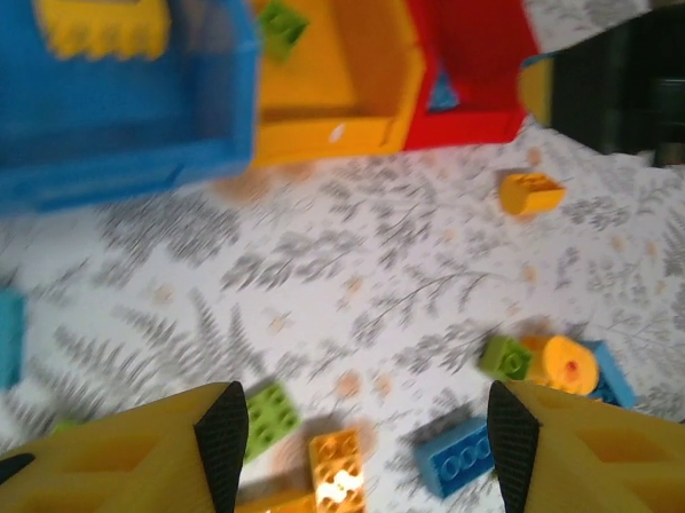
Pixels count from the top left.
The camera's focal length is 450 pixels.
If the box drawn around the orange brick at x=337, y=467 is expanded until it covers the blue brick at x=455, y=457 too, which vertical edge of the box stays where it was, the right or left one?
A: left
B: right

A

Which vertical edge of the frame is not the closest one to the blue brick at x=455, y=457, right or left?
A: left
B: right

A

